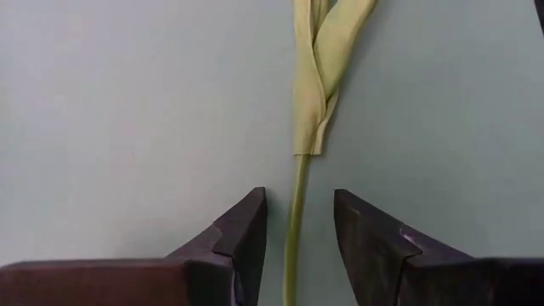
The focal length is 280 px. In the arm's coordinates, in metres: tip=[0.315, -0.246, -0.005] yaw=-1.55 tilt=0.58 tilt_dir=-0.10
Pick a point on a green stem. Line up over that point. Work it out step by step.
Green stem: at (303, 158)
Going straight down, the gripper lands at: (300, 203)
Offset right in the image ≈ 0.000 m
Offset up in the image ≈ 0.017 m
Image right, in the arm's axes = (cos(yaw), sin(yaw)) = (cos(-1.55), sin(-1.55)) = (0.021, -1.000)
Image up, in the arm's axes = (-sin(yaw), cos(yaw)) = (1.000, 0.021)
Move = offset right * image right + offset up * image up = 0.000 * (0.021, -1.000) + 0.017 * (1.000, 0.021) = (0.017, 0.000) m
Target = tip + move = (0.315, -0.246) + (0.017, 0.000) = (0.332, -0.246) m
Length of the move = sqrt(0.017^2 + 0.000^2) = 0.017 m
Already lined up (within 0.02 m)? 0.017 < 0.02, so yes
